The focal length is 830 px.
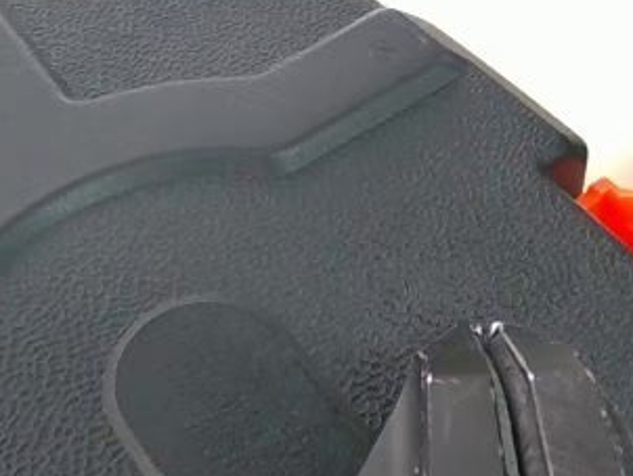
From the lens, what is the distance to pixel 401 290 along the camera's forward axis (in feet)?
0.37

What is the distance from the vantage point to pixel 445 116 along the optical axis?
0.14 metres

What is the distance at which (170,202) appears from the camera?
124mm

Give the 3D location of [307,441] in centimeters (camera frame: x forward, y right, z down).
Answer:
(9.9, -0.1, 2.4)

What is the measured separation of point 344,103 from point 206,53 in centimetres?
2.9

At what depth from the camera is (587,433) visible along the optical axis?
6.8 cm

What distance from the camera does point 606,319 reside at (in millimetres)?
111

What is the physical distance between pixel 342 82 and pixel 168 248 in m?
0.04

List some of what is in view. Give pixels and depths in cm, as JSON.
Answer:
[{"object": "lid", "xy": [63, 225], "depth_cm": 12.2}]

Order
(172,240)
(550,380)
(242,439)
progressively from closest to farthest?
(550,380), (242,439), (172,240)

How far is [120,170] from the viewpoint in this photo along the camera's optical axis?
0.413ft

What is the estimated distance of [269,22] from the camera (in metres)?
0.15

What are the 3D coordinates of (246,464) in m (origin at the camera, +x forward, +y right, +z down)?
(0.096, -0.008, 0.026)

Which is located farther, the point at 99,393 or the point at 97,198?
the point at 97,198

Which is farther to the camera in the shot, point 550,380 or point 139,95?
point 139,95

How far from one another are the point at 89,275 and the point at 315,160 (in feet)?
0.12

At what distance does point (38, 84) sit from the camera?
14.1cm

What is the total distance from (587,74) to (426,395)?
0.16 meters
